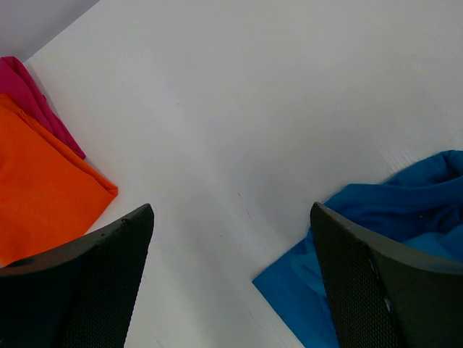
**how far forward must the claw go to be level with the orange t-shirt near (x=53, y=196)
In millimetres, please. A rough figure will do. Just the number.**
133

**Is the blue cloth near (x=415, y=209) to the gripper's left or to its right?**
right

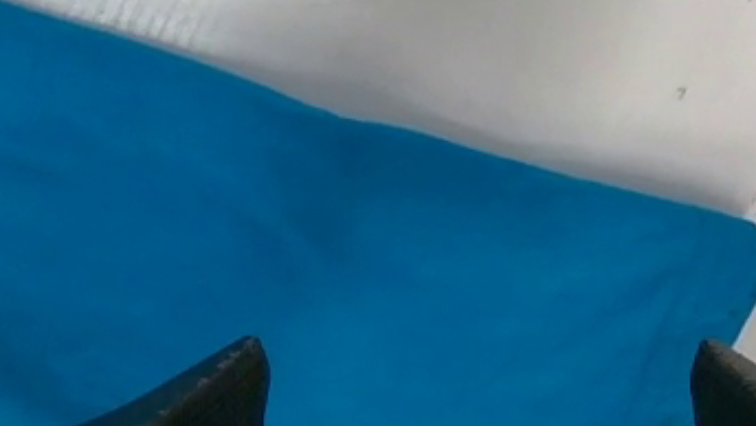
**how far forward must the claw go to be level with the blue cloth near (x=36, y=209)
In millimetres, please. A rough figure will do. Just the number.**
59

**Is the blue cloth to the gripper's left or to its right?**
left

